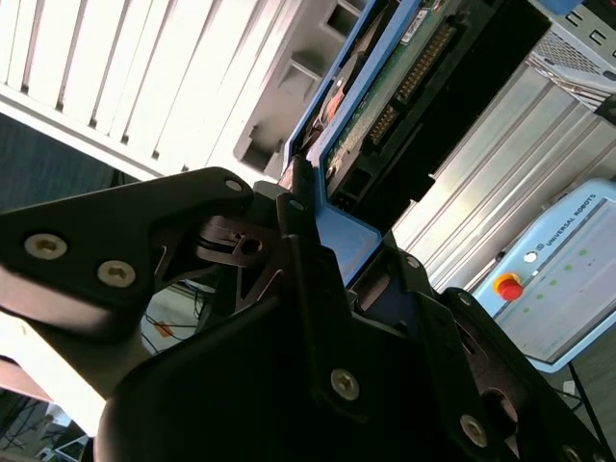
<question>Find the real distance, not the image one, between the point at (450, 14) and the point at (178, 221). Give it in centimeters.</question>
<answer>roughly 9.6 centimeters</answer>
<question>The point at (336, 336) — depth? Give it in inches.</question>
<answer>roughly 3.0 inches</answer>
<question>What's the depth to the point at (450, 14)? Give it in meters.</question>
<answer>roughly 0.109 meters</answer>
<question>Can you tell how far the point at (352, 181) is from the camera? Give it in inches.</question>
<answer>roughly 5.1 inches</answer>
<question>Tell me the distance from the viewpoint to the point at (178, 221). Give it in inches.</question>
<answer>roughly 3.7 inches</answer>
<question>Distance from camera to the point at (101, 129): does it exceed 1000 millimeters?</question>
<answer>no</answer>
